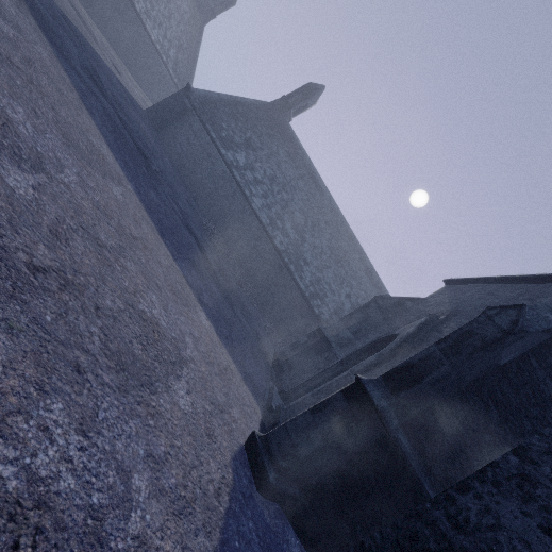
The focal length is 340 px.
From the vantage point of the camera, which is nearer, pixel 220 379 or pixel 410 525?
pixel 410 525

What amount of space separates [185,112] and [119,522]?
2311 centimetres

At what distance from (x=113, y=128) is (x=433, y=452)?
11.9 meters

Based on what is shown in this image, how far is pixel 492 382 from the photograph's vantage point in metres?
6.29

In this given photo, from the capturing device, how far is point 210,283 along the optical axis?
36.7ft

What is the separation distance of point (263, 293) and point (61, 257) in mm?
17295

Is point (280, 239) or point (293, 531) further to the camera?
point (280, 239)

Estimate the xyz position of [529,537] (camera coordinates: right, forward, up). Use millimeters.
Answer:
(2586, 3292, -2668)

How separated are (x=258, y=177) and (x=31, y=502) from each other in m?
22.2

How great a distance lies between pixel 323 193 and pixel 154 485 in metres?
26.2

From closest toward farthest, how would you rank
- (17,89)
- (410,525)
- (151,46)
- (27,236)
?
1. (27,236)
2. (410,525)
3. (17,89)
4. (151,46)

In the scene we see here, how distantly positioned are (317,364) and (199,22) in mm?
36893

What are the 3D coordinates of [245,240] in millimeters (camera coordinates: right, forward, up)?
(-1872, 21374, 2181)

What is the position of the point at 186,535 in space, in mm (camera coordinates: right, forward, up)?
(-857, 3288, -2510)

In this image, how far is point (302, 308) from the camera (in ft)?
68.9

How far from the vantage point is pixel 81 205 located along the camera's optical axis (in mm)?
5310

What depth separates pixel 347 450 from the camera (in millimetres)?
5874

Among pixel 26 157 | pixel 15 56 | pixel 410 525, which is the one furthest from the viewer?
pixel 15 56

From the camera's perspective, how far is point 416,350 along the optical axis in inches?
329

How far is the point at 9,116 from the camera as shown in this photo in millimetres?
4773

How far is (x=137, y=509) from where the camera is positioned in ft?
9.54

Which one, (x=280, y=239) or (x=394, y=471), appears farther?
(x=280, y=239)

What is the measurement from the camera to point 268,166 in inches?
945
